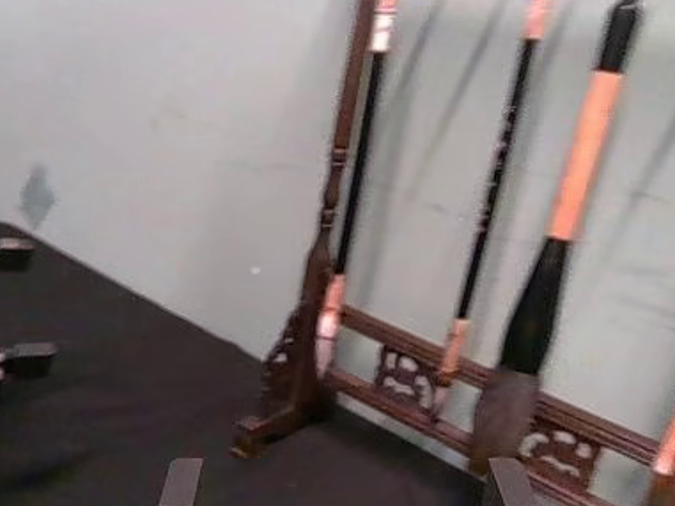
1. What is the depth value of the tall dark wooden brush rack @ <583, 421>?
Around 37 cm.
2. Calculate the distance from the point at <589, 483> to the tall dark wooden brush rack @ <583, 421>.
Around 4 cm, point to point.
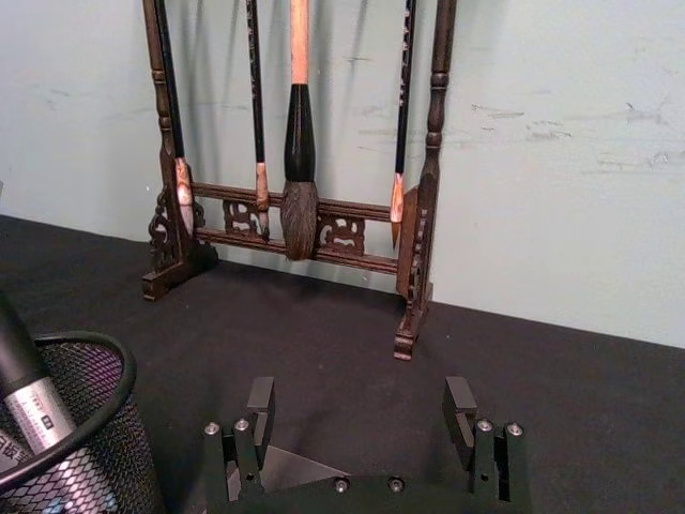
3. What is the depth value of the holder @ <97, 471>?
Around 15 cm.
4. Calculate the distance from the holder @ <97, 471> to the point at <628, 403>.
Around 31 cm, point to point.
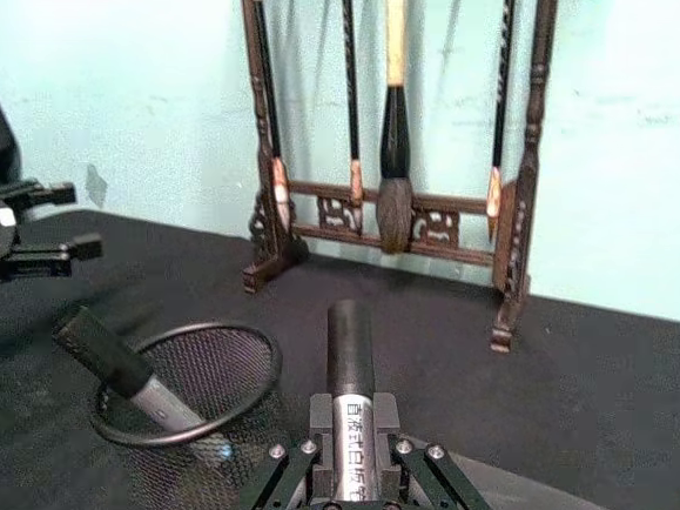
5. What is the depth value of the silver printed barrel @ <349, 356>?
Around 16 cm.
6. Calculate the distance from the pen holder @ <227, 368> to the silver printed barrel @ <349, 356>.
Around 12 cm, point to point.
